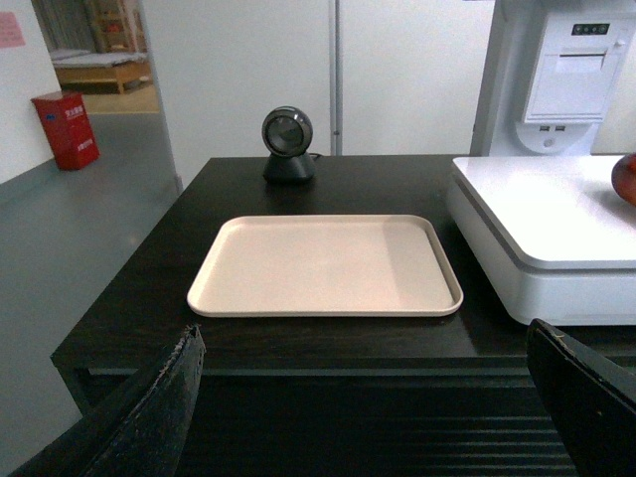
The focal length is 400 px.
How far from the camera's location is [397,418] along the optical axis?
39.2cm

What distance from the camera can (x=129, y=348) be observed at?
390 millimetres

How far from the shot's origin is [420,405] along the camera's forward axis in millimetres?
384

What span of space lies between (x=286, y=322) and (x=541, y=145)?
51.2 centimetres

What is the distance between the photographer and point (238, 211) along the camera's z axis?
65.2 centimetres

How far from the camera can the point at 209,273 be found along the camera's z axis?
1.611ft

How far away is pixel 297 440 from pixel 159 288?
0.236m

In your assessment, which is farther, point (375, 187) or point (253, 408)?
point (375, 187)

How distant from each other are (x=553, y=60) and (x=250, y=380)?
22.83 inches

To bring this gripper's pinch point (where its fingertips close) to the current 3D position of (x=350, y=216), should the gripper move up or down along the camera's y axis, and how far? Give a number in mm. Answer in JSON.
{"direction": "up", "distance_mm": 69}

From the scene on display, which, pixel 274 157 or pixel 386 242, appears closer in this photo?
pixel 386 242

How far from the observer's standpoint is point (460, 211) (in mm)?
535

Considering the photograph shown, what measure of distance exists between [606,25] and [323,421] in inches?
24.65

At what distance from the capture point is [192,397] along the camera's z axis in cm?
9.4

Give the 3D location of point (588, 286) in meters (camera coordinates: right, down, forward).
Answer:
(0.237, 0.036, 0.360)

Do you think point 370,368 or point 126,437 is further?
point 370,368

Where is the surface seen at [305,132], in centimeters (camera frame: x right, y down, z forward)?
(-4.0, -20.5, 71.3)

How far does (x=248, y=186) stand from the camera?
742 mm

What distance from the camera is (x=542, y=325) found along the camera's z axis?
9.4 centimetres

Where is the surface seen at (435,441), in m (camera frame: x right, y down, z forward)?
(0.111, 0.201, 0.407)

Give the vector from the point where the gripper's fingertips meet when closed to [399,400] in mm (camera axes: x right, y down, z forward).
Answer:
(61, 126, 282)

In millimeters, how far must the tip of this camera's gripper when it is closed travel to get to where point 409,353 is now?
299

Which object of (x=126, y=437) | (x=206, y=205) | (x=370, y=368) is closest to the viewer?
(x=126, y=437)

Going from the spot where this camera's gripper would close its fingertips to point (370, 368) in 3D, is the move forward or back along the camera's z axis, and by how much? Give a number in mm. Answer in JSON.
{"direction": "forward", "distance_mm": 276}

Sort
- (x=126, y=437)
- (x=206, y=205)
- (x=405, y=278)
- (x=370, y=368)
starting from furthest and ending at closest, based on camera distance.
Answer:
1. (x=206, y=205)
2. (x=405, y=278)
3. (x=370, y=368)
4. (x=126, y=437)

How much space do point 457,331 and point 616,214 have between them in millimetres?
217

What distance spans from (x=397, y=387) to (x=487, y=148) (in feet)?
1.542
